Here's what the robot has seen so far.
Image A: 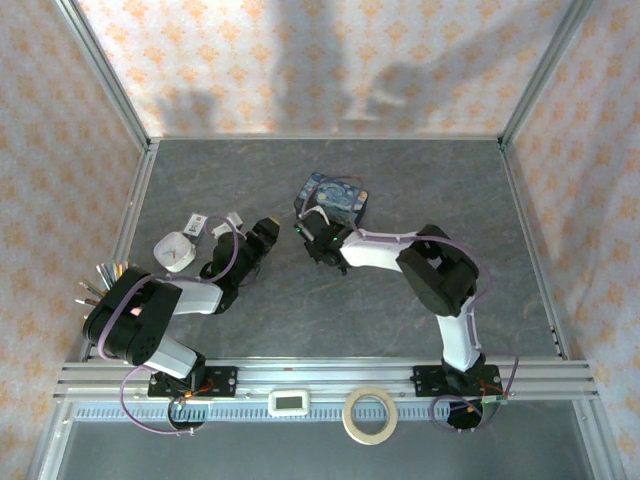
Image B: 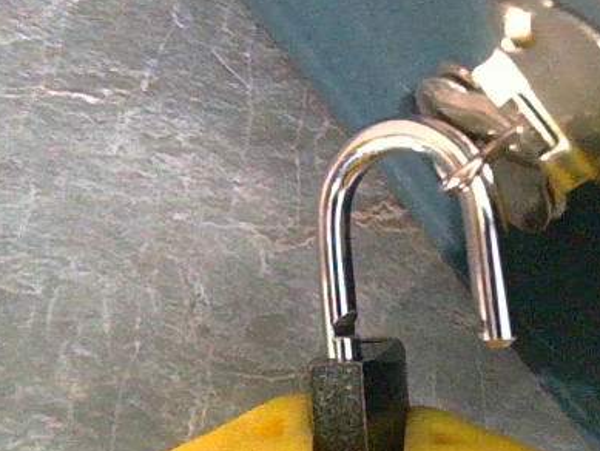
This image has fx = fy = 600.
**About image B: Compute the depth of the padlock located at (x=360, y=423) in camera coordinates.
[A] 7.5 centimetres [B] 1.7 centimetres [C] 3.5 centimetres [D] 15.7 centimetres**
A

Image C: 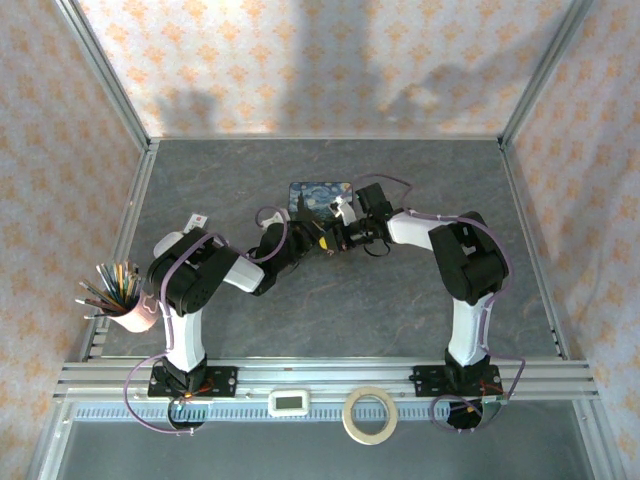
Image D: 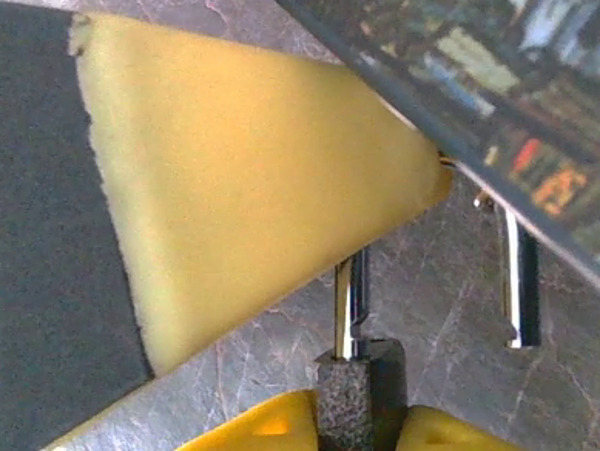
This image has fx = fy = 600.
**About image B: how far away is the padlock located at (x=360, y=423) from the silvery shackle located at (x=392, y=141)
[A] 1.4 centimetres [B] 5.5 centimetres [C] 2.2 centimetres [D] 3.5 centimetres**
D

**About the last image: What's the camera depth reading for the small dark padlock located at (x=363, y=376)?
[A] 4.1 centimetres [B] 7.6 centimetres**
B

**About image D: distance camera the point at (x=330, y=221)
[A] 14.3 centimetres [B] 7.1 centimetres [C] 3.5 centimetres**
B

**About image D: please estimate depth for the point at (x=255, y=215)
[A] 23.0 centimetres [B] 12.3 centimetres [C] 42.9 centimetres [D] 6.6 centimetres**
D

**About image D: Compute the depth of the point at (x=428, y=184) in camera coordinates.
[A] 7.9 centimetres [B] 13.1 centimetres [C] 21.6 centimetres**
A

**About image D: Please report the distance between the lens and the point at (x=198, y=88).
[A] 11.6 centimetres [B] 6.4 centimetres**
B

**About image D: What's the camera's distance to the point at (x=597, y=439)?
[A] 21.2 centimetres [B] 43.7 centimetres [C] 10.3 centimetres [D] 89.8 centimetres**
C

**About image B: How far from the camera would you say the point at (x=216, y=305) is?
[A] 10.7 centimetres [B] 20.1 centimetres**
A

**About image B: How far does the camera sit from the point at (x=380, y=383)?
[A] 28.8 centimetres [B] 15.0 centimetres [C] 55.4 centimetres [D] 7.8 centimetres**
D

